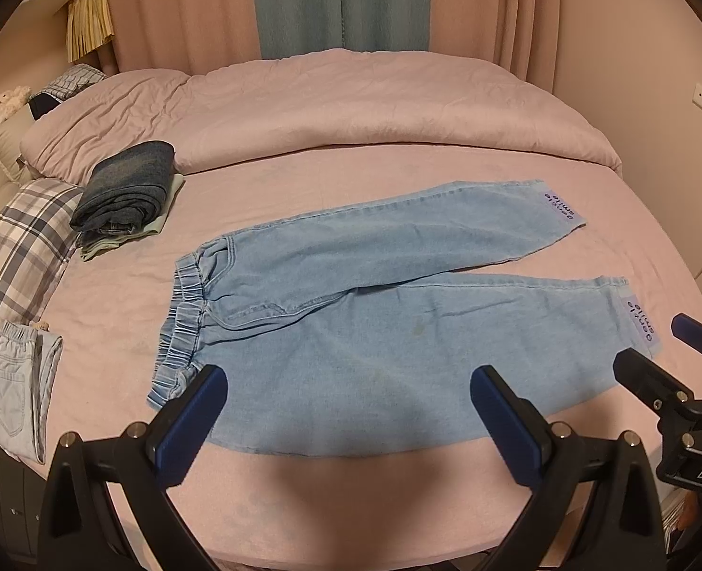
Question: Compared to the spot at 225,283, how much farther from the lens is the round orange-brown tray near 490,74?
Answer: Not in view

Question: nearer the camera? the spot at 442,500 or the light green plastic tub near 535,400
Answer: Not visible

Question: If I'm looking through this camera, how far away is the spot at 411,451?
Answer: 23.1 centimeters

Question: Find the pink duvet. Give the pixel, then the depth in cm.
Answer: 352,108, 54.1 centimeters

